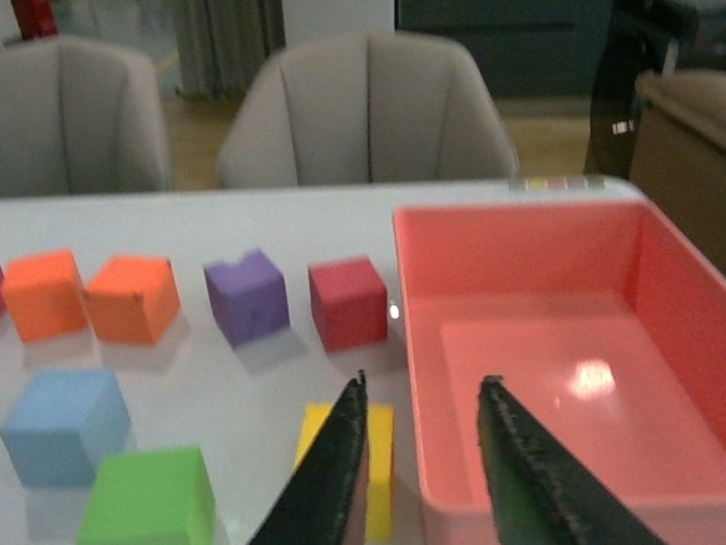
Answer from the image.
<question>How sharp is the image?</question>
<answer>The image is soft and somewhat blurry, with little fine detail.</answer>
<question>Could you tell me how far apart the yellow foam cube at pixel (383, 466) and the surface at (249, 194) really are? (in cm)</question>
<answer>55.9</answer>
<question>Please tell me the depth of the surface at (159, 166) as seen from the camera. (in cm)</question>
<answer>97.1</answer>
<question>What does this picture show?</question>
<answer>A dark two-fingered gripper reaches over a white table with several colourful blocks and an open pinkish-red bin, with grey chairs behind.</answer>
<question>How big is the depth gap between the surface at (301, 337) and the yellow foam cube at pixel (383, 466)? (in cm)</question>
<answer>21.0</answer>
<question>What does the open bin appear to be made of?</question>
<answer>Smooth plastic</answer>
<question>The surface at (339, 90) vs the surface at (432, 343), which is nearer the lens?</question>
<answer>surface at (432, 343)</answer>
